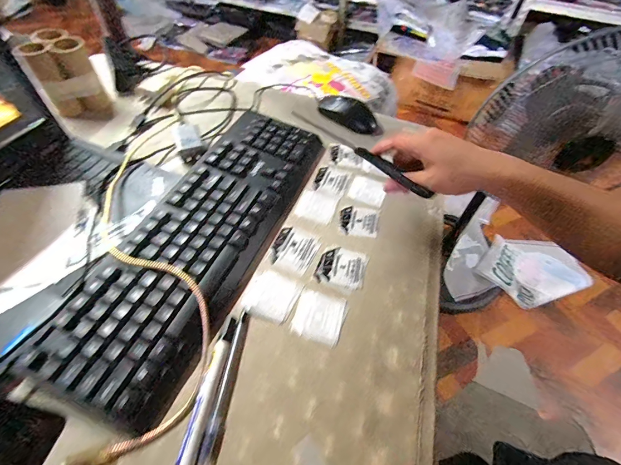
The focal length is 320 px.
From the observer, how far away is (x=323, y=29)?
86.86 inches

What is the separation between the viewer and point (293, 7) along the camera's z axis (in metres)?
2.448

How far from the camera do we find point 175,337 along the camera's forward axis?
30.7 cm

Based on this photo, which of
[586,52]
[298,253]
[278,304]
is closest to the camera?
[278,304]

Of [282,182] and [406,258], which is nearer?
[406,258]

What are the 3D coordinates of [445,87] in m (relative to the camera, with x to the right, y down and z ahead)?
(0.799, -0.864, 1.899)

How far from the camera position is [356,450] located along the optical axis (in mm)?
276

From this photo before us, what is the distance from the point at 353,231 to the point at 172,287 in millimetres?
228

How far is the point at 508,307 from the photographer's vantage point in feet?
4.019

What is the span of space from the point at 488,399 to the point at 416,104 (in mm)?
1721

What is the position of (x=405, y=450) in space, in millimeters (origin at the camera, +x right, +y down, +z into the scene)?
(82, 188, 277)

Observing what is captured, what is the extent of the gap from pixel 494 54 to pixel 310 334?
2.243 metres

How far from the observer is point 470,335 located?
3.779ft

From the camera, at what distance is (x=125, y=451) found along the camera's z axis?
26.7 cm

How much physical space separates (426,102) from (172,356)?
2162 mm

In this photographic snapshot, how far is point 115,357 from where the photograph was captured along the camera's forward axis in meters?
0.290

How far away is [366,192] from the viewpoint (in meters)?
0.475

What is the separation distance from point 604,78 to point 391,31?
119.5cm

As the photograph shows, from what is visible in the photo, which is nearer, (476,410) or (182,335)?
(182,335)

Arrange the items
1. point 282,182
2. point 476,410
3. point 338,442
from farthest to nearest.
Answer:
point 476,410, point 282,182, point 338,442

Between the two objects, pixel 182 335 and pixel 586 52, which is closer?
pixel 182 335

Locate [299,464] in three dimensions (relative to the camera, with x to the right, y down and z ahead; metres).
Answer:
(-0.009, 0.195, 0.268)

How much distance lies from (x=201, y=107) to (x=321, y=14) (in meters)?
2.017
